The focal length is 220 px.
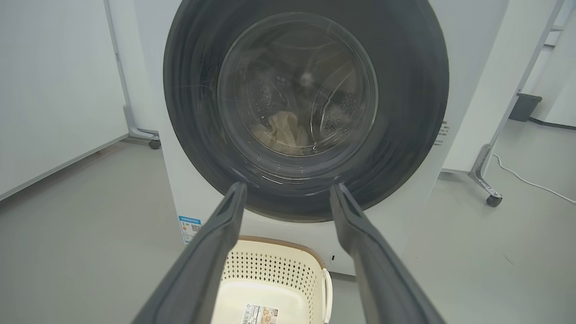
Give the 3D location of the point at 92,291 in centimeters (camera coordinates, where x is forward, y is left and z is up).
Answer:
(52.4, 48.8, -33.9)

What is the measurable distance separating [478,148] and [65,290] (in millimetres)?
1601

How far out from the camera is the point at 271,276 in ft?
1.85

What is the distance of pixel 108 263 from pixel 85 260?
7.0 centimetres

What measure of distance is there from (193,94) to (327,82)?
24.9cm

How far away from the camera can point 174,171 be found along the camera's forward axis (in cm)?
51.1

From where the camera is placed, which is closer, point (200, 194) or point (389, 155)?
point (389, 155)

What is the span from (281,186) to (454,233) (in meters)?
0.73

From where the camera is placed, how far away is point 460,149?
1027mm

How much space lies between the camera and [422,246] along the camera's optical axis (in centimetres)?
72.1

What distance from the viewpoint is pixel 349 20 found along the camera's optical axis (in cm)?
32.3

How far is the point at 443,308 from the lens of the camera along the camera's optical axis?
0.54 m

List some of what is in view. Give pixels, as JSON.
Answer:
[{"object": "pale cream-yellow fabric clothes", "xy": [281, 132]}]

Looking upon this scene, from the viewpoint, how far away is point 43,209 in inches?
29.72

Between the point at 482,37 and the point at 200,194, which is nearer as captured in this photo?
the point at 482,37

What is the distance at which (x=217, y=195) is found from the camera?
523 mm

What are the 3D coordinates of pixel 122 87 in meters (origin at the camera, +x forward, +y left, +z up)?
(1.142, 0.877, 0.374)

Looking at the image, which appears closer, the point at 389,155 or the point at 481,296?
the point at 389,155
